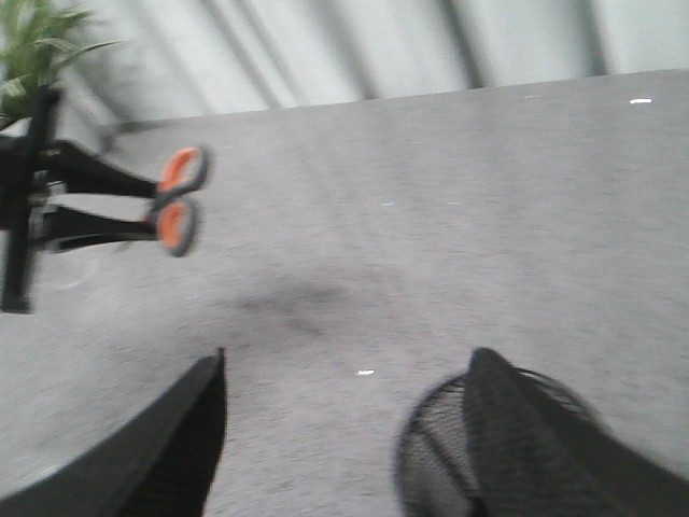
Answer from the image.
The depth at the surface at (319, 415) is 384 mm.
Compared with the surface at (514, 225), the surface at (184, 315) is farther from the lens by 102 mm.
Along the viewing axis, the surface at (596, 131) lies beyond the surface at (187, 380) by 385 mm.
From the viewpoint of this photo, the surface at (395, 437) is 346 mm away.
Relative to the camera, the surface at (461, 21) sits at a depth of 610 mm.
